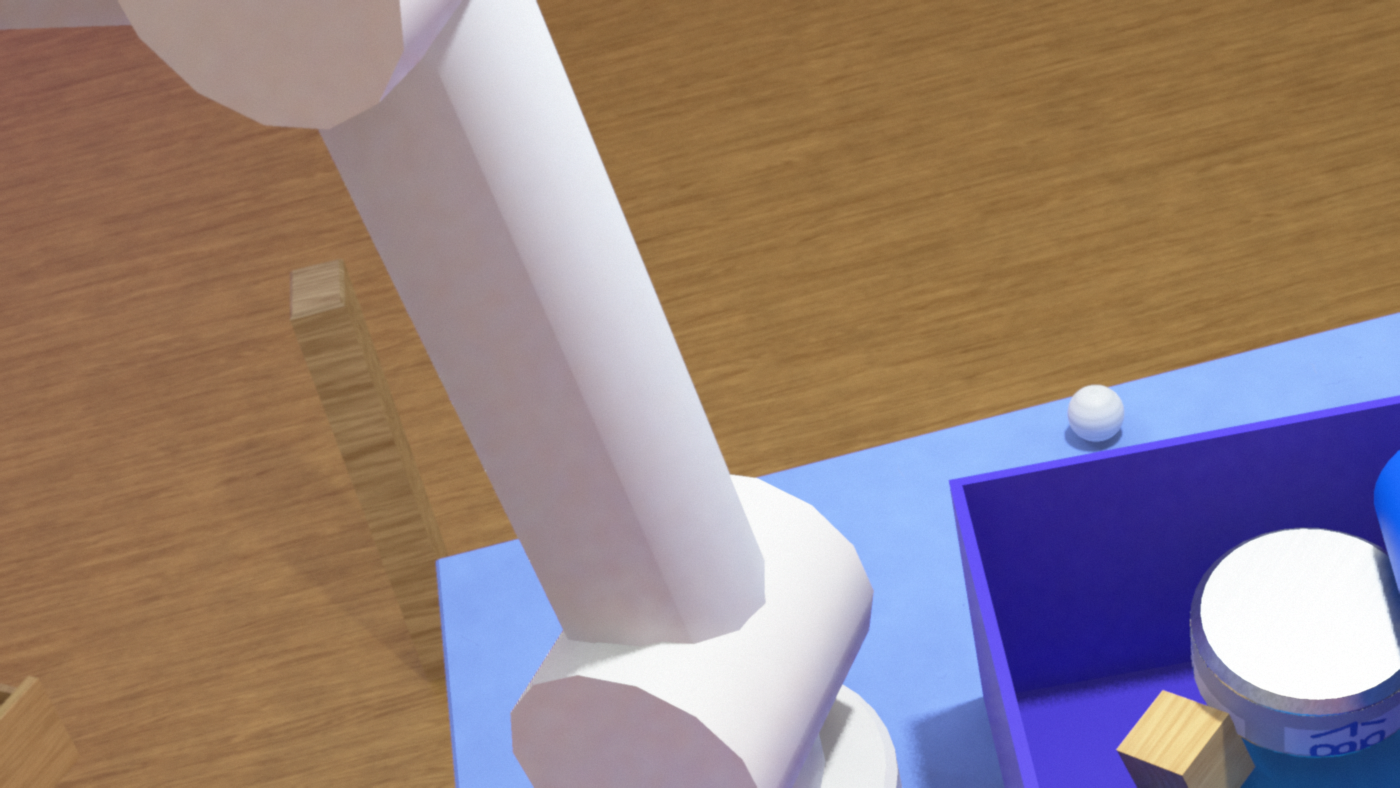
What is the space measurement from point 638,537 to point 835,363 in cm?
196.9

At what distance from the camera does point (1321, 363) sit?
1.008 meters

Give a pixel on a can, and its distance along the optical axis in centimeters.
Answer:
[1301, 642], 75.0 centimeters

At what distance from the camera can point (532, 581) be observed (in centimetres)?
99.4

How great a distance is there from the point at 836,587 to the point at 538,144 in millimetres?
228

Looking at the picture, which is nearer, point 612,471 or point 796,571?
point 612,471

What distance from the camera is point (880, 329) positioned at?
2.702m

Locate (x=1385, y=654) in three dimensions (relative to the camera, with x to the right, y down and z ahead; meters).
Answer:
(0.243, 0.092, 0.739)

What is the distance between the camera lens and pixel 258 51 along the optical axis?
59.7 cm

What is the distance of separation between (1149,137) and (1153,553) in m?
2.201

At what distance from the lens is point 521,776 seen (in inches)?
35.18

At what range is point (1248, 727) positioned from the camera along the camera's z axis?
0.755m

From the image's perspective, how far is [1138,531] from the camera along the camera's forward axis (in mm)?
823

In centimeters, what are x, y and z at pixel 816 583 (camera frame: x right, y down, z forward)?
(4.3, 7.0, 77.2)

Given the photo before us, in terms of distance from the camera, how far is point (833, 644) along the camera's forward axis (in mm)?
774

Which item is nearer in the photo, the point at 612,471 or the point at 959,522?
the point at 612,471

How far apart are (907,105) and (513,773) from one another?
235.9 centimetres

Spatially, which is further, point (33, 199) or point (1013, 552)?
point (33, 199)
